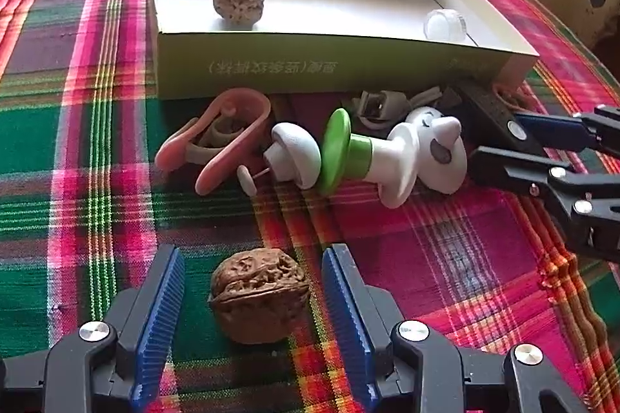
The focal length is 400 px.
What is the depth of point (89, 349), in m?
0.069
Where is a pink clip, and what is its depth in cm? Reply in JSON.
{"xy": [217, 153], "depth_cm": 14.5}
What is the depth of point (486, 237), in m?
0.153
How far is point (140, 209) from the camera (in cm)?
13.9
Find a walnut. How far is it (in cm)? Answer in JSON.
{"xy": [260, 290], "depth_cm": 10.2}
